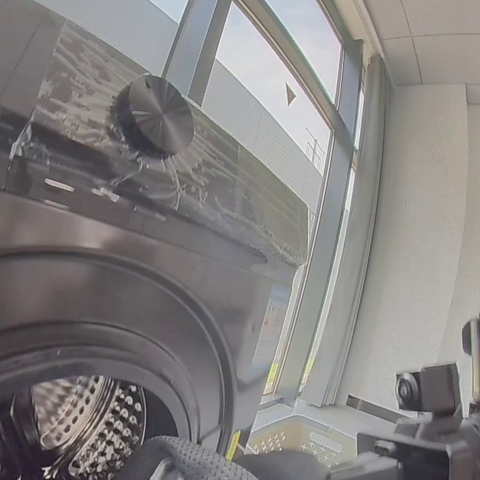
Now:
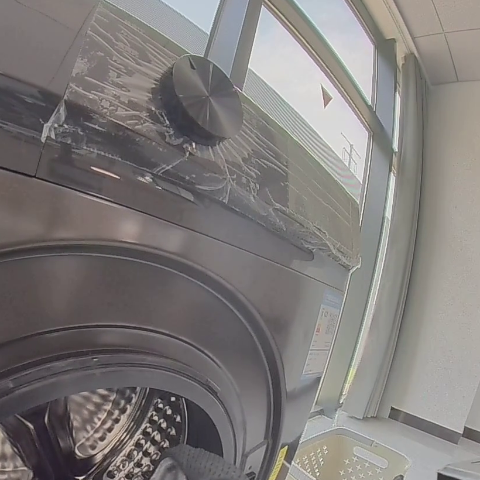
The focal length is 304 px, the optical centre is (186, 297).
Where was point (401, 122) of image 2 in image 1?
[363, 120]
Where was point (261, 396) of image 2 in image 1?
[214, 385]
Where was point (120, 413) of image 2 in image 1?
[83, 404]
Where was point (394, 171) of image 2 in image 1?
[354, 167]
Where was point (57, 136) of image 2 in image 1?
[24, 153]
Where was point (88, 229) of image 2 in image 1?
[50, 237]
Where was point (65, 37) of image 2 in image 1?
[32, 59]
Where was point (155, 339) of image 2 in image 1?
[112, 333]
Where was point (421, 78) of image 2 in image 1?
[386, 79]
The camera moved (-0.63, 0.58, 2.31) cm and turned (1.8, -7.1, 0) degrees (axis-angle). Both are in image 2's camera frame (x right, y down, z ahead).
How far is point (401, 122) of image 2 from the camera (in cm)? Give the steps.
Same point in image 1: (363, 120)
Lens distortion: too large to triangulate
Depth by eye ≈ 187.1 cm
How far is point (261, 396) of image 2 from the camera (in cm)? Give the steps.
Same point in image 1: (214, 385)
Lens distortion: small
Without the rotation = (214, 385) rotated by (-1.8, 7.1, 0) degrees = (253, 397)
Shift in x = 253 - 261 = -8 px, too small to triangulate
Depth by eye ≈ 30.3 cm
